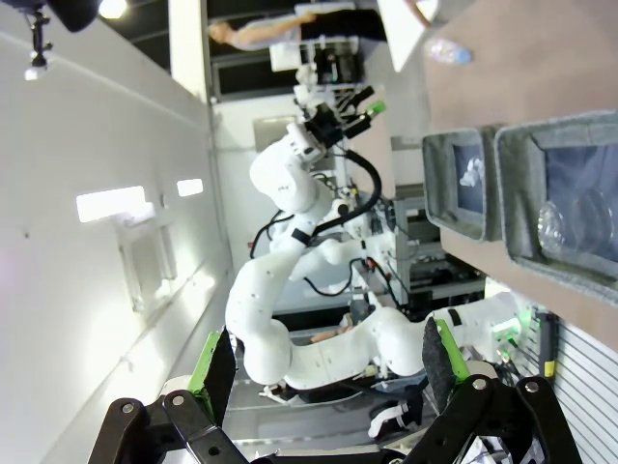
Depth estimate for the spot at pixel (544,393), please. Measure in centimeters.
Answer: 8.3 cm.
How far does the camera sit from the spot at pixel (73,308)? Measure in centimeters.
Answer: 171.2 cm.
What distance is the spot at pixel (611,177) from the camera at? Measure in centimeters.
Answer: 34.1 cm.
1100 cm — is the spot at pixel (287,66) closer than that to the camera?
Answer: Yes.
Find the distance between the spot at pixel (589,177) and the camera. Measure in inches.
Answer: 15.2 in.
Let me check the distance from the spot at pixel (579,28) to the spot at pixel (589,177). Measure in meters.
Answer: 0.218 m.
